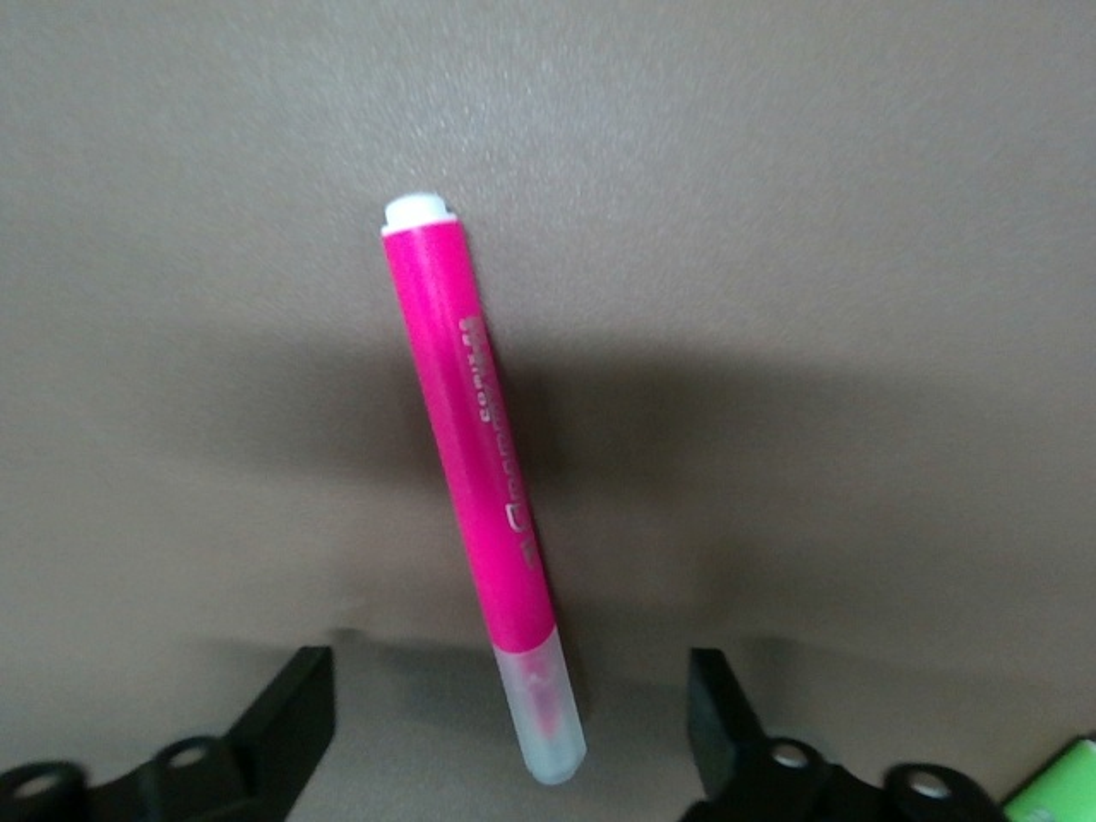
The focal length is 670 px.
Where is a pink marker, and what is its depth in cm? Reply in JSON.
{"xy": [480, 497], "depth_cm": 13.9}
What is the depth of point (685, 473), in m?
0.151
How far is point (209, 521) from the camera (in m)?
0.151
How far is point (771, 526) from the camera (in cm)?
15.4
